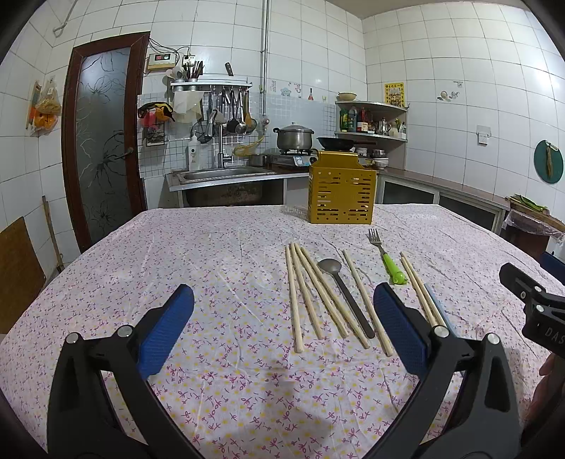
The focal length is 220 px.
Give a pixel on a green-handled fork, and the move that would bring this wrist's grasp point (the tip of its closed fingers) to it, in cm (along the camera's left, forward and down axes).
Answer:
(387, 258), offset (-17.4, 20.0, 2.1)

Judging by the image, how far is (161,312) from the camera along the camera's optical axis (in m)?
0.077

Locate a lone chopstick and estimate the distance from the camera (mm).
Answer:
[366, 300], 243 mm

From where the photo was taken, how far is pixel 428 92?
1.455 meters

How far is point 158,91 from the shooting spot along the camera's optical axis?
1.110m

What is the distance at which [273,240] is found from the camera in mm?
410

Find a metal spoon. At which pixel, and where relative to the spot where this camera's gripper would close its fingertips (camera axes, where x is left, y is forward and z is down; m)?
[344, 293], offset (-0.080, 0.130, 0.053)

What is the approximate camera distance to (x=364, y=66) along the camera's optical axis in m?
1.943

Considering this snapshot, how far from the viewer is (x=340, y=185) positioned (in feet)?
1.549

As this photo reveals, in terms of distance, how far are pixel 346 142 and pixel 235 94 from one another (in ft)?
3.007

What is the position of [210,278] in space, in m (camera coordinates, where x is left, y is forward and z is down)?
(0.100, 0.288, 0.074)

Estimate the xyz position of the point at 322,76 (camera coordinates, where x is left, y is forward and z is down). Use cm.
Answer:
(-38.8, 172.7, -143.0)

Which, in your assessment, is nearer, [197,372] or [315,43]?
[197,372]

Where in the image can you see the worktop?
(177,254)

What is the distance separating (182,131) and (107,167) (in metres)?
0.604

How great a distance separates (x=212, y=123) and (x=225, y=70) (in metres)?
0.586

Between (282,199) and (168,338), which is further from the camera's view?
(282,199)

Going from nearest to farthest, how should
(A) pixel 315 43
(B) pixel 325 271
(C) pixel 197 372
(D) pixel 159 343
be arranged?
(D) pixel 159 343 → (C) pixel 197 372 → (B) pixel 325 271 → (A) pixel 315 43

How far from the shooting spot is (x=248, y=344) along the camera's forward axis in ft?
0.613

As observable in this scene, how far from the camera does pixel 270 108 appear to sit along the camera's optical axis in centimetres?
158.6

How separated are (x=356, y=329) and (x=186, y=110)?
1.413 meters
